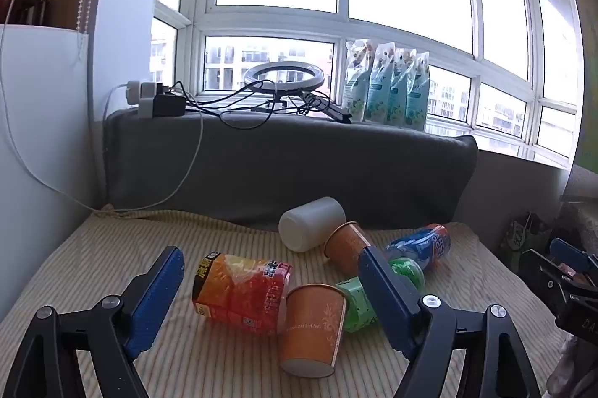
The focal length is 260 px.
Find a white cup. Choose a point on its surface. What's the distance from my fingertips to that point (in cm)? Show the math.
Where the fingertips would meet: pixel (271, 246), depth ≈ 13.1 cm
White cup: pixel (305, 227), depth ≈ 37.9 cm
Ahead = object depth − fingertip depth = 37.9 − 13.1 = 24.8 cm
Right of the fingertips ≈ 5.0 cm
Down from the fingertips ≈ 3.7 cm
Distance = √(ahead² + right² + down²) = √(24.8² + 5.0² + 3.7²) = 25.6 cm
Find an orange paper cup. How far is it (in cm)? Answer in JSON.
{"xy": [309, 340], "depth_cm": 19.5}
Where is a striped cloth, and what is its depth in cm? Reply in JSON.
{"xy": [204, 373], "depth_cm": 19.8}
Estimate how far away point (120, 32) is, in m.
0.49
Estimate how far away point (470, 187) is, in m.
0.51
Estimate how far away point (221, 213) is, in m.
0.50
